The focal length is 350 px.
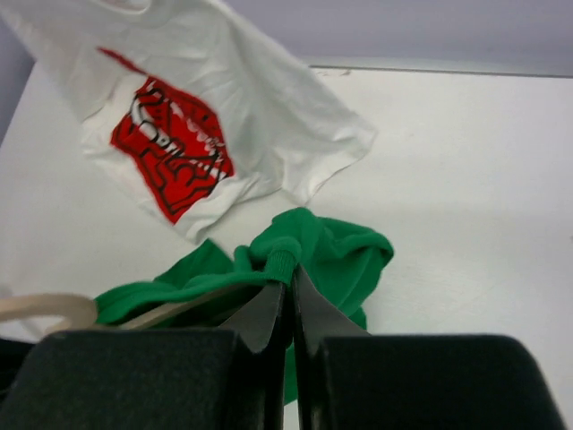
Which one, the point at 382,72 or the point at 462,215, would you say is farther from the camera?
the point at 382,72

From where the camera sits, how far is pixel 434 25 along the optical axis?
1.742 ft

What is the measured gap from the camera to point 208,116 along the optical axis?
0.469 metres

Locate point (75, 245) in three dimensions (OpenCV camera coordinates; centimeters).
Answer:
(-37.3, 4.2, 59.7)

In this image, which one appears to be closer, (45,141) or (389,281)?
(389,281)

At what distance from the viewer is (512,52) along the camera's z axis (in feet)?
1.799

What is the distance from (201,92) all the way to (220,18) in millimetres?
116

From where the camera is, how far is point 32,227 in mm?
622

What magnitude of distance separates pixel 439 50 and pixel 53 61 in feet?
2.067

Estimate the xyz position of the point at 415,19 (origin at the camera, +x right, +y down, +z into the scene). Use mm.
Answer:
(185, -304, 526)

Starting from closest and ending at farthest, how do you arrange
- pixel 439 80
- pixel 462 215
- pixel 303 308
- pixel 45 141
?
1. pixel 303 308
2. pixel 462 215
3. pixel 439 80
4. pixel 45 141

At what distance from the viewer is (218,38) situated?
1.124 feet

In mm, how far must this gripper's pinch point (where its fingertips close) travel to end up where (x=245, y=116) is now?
303

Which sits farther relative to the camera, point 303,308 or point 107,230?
point 107,230

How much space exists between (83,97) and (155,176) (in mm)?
209

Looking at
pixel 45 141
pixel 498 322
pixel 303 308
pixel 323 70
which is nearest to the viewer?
pixel 303 308

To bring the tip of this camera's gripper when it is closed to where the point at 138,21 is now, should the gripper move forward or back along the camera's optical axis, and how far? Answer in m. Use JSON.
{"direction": "forward", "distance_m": 0.233}

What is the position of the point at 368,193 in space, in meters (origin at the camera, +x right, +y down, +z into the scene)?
(0.113, -0.040, 0.534)

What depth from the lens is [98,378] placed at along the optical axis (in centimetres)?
3.2

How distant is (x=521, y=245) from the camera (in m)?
0.478

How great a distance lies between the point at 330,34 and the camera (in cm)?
58.1

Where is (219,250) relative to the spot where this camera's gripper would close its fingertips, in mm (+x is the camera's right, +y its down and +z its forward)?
(-112, 28, 392)

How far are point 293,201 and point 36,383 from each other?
0.522 m

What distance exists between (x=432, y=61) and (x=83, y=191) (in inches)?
25.31

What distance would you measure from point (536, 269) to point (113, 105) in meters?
0.738

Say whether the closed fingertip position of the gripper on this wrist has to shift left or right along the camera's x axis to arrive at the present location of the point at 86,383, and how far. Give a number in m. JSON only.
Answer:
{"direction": "left", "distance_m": 0.017}

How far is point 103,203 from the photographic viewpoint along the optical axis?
609 millimetres
